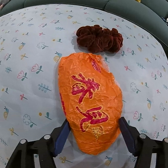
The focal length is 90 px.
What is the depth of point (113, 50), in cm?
15.1
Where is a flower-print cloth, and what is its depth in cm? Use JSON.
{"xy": [21, 87], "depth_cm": 11.1}
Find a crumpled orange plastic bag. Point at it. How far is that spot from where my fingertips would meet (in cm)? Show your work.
Where the fingertips would meet: at (94, 118), depth ≈ 13.1 cm
Crumpled orange plastic bag: at (90, 102), depth ≈ 9.9 cm
Forward = object depth - fingertip depth = 9.9 - 13.1 = -3.2 cm
Right of the fingertips ≈ -0.4 cm
Down from the fingertips ≈ -2.7 cm
Total distance = √(forward² + right² + down²) = √((-3.2)² + (-0.4)² + (-2.7)²) = 4.2 cm
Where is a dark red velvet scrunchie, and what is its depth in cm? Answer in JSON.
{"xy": [99, 38], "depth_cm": 13.3}
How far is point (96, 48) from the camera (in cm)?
14.0
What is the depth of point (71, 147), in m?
0.113
